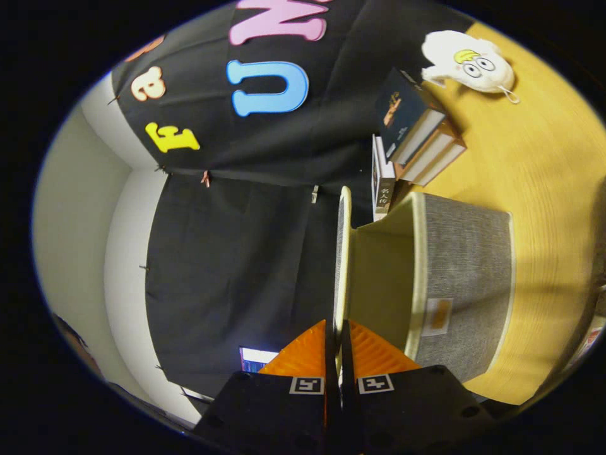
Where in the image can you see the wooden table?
(548, 171)

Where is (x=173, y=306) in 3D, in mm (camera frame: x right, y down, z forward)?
(-915, 584, 1113)

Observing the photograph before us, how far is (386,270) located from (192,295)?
1.25 meters

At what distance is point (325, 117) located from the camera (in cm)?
69.8

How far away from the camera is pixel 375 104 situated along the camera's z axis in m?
0.46

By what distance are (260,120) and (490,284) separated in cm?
93.9

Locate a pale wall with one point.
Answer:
(84, 208)

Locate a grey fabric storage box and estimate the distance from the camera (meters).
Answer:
(466, 279), 0.142 meters

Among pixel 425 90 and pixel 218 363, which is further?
pixel 218 363

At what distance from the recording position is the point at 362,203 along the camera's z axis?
3.517ft

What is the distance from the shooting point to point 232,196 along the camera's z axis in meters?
1.24

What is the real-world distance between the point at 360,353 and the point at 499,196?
30.4cm

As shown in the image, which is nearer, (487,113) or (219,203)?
(487,113)

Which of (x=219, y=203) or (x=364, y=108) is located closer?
(x=364, y=108)

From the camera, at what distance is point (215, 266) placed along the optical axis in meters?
1.17

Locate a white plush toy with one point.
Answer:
(470, 64)

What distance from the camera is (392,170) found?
400mm

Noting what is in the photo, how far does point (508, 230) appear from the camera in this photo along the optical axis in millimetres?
163

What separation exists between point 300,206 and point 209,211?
592 millimetres

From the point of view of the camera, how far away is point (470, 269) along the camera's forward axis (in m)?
0.14

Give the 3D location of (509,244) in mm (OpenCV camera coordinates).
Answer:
(249, 21, 158)
